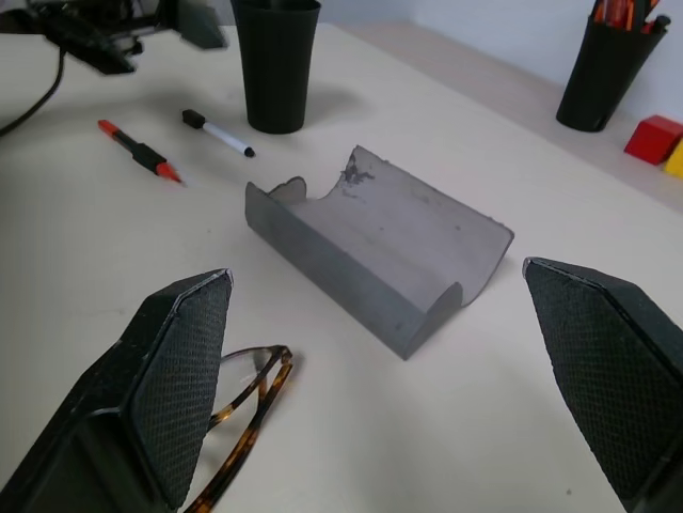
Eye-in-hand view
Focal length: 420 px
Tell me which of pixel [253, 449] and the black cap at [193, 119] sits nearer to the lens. pixel [253, 449]
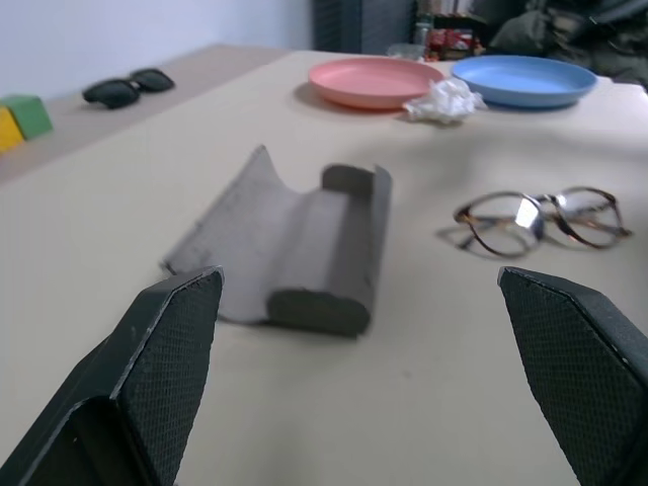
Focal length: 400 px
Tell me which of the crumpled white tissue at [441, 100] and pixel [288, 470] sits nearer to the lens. pixel [288, 470]
